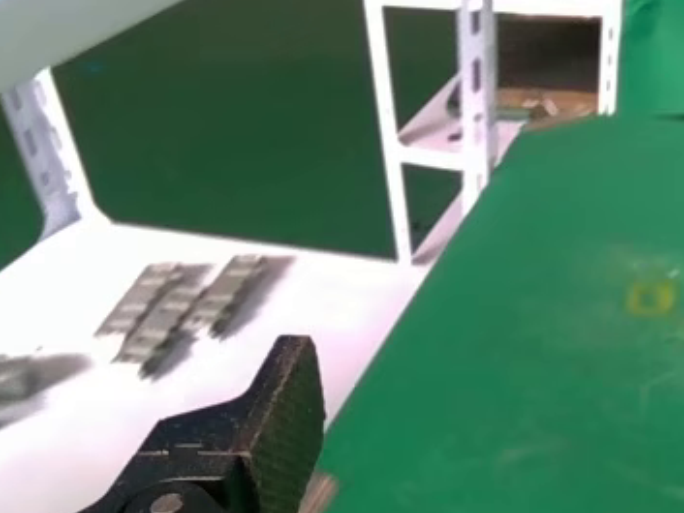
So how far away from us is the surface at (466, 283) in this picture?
Seen from the camera, the surface at (466, 283) lies at a depth of 23.5 inches.

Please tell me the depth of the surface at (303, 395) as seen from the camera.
The range from the camera to the surface at (303, 395) is 5.8 inches.

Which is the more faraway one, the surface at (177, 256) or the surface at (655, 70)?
Between the surface at (655, 70) and the surface at (177, 256), the one that lies farther from the camera is the surface at (655, 70).

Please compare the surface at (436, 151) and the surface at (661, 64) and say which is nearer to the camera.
The surface at (436, 151) and the surface at (661, 64) differ in depth, and the closer of them is the surface at (661, 64).

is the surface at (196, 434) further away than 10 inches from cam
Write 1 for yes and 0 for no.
0

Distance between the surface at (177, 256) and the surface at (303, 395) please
Straight-line distance, the surface at (177, 256) to the surface at (303, 395): 29.1 inches.

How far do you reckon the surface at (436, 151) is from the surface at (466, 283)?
The actual distance between the surface at (436, 151) and the surface at (466, 283) is close to 47.9 inches.

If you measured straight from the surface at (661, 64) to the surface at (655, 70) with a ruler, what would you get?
Measured point to point, the surface at (661, 64) and the surface at (655, 70) are 0.5 inches apart.

